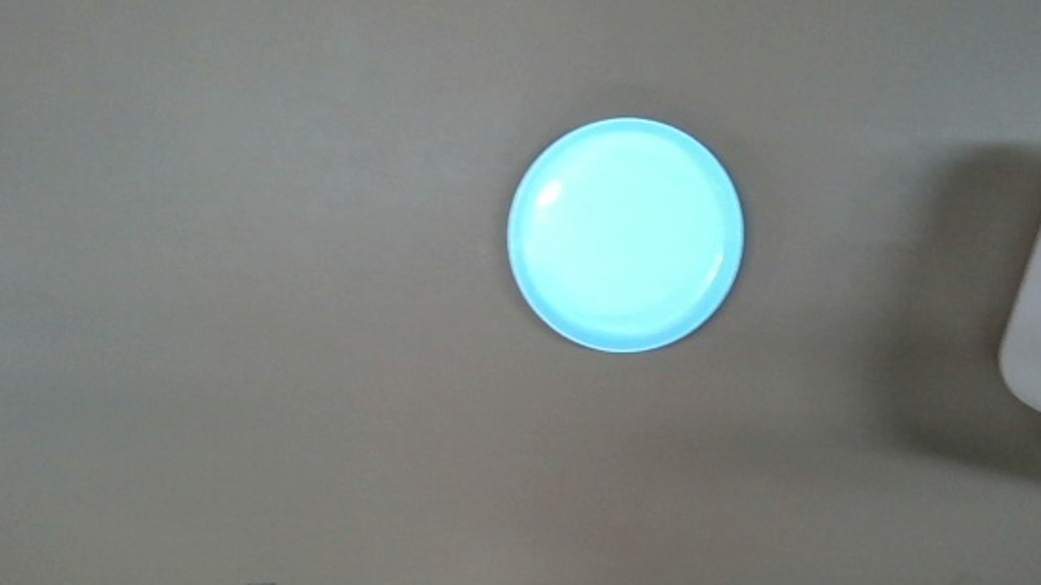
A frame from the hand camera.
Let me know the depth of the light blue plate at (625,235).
That's 0.597 metres.
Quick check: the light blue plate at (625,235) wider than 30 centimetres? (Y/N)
N
